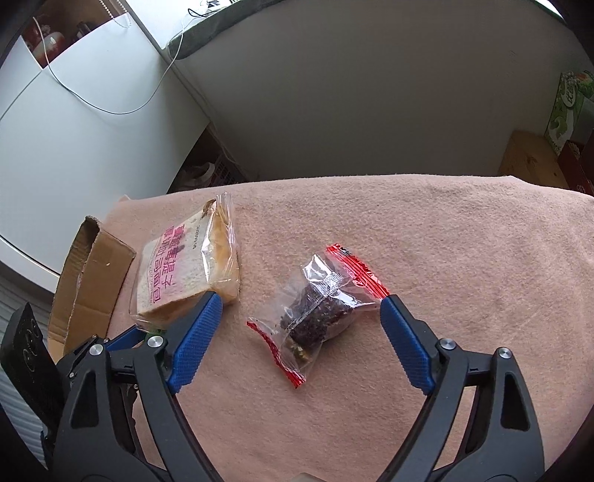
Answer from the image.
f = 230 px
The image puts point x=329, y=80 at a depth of four hundred seventy millimetres.
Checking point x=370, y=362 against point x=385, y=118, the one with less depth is point x=370, y=362.
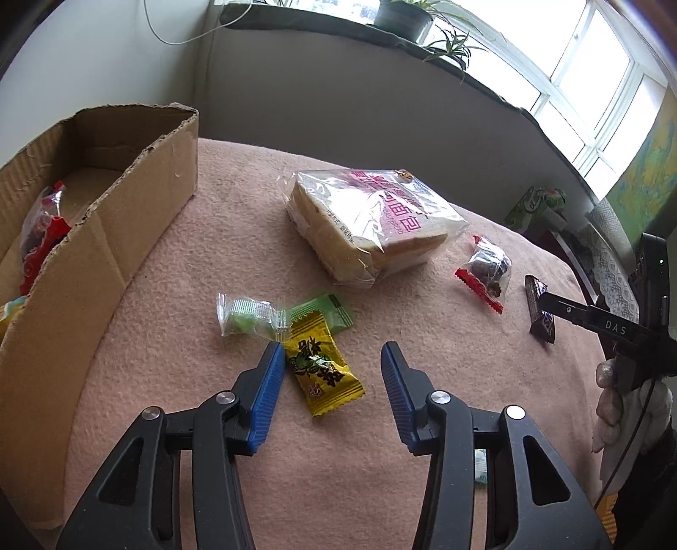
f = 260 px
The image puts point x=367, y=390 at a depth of one hundred twenty-seven millimetres.
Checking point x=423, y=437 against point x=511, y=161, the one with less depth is point x=423, y=437.
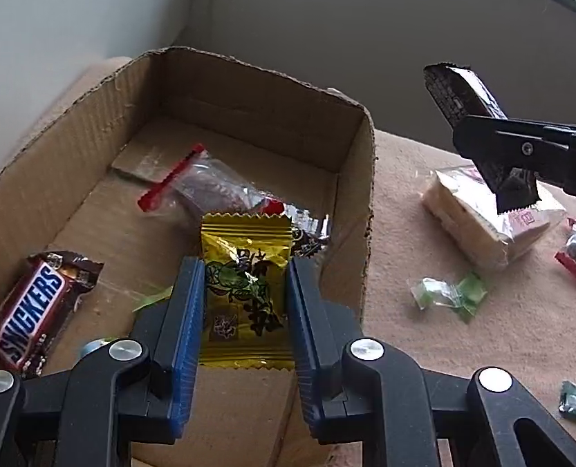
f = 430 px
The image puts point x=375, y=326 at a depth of two hundred forty-nine millimetres.
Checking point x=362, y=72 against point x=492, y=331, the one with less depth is point x=492, y=331.
